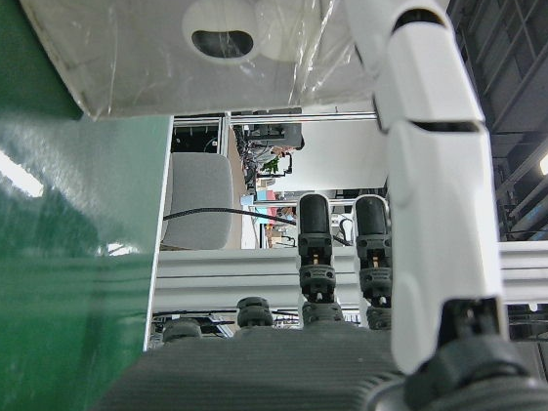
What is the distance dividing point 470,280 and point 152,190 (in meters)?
0.294

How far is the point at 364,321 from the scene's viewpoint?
8.50 inches

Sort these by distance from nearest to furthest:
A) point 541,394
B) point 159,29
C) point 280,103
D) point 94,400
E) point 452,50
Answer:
point 541,394
point 452,50
point 159,29
point 280,103
point 94,400

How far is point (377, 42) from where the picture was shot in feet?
0.339

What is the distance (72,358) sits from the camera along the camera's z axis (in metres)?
0.213

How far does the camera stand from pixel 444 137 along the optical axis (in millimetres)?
90

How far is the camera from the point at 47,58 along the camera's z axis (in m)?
0.188

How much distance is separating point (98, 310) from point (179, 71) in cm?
13.5

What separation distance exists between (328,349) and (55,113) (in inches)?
6.21

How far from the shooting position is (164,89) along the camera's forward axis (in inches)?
8.07

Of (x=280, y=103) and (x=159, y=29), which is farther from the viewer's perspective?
(x=280, y=103)

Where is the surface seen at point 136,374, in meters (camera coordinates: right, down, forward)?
(-0.030, 0.036, 0.098)

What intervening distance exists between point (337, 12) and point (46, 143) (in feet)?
0.425

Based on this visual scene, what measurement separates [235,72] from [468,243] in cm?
14.3

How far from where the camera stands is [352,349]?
107mm

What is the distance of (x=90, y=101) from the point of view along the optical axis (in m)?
0.207

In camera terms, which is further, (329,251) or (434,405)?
(329,251)

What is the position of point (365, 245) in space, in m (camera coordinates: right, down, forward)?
(0.046, 0.020, 0.228)

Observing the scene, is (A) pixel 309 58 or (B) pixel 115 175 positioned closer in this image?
(A) pixel 309 58

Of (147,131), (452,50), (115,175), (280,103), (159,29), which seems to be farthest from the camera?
(147,131)

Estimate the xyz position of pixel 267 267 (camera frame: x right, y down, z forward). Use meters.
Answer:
(-0.007, 0.066, 0.485)

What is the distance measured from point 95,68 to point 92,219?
0.263ft

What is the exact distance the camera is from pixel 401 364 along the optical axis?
0.292 ft
